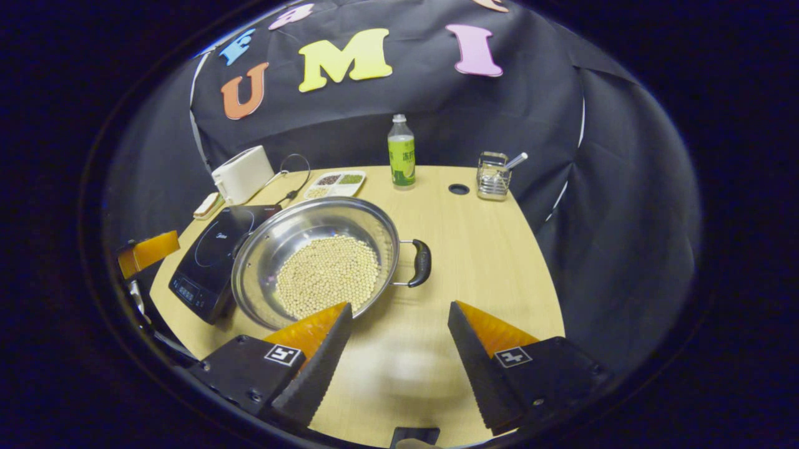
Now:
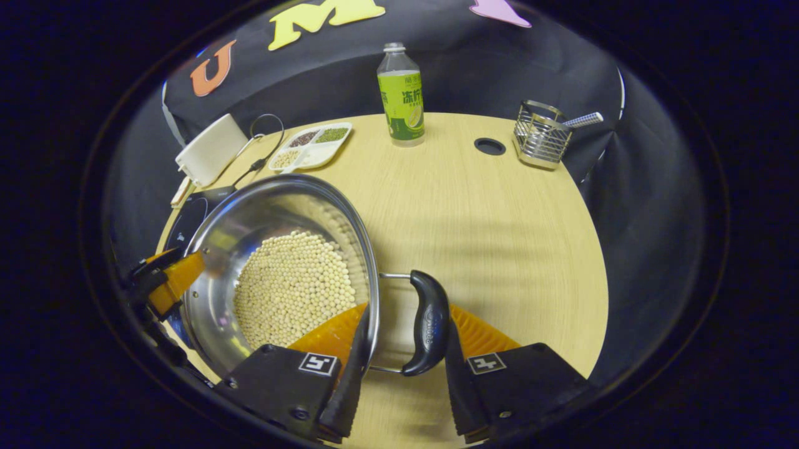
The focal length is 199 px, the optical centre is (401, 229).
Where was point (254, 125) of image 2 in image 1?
[285, 161]
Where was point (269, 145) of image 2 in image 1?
[298, 181]
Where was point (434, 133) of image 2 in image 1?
[421, 181]
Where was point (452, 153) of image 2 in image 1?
[433, 195]
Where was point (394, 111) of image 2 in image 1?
[396, 166]
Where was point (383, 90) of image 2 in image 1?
[390, 150]
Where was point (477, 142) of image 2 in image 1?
[450, 187]
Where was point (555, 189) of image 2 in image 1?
[503, 215]
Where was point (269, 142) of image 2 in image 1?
[296, 178]
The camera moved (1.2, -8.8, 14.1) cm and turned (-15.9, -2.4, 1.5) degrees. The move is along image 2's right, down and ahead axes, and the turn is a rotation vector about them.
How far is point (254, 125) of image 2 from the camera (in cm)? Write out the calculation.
Same point in image 1: (285, 161)
Lens distortion: too large to triangulate
Depth ≈ 41.3 cm
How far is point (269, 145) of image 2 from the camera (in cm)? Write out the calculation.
Same point in image 1: (298, 181)
Lens distortion: too large to triangulate
Depth ≈ 41.1 cm
